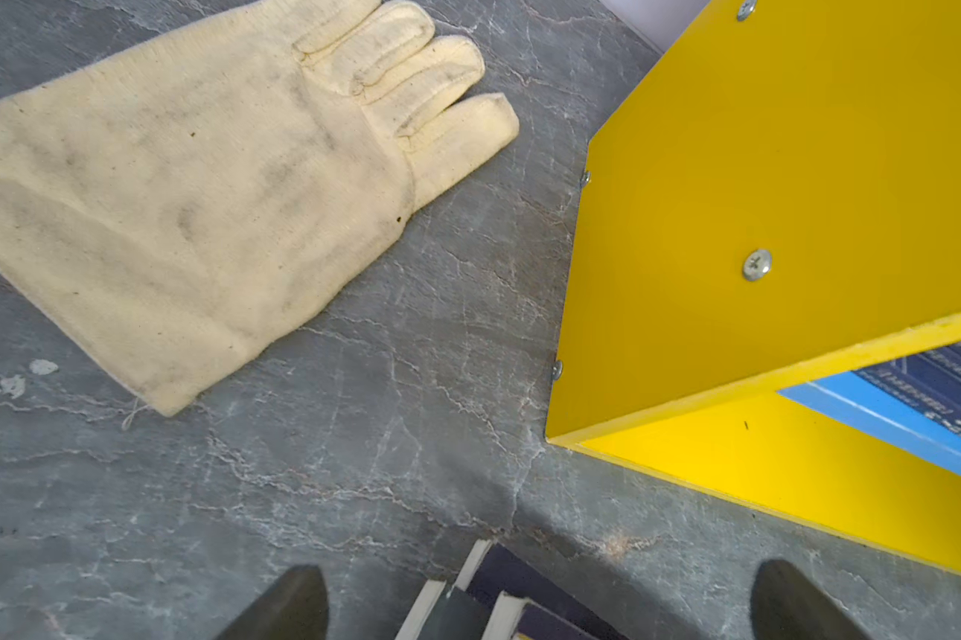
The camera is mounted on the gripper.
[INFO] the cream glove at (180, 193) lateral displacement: Left by 6 in
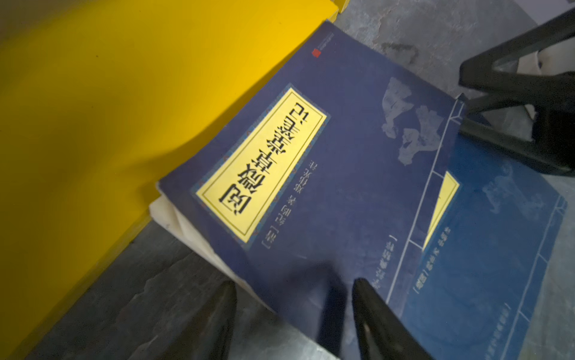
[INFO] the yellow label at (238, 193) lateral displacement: Left by 1 in
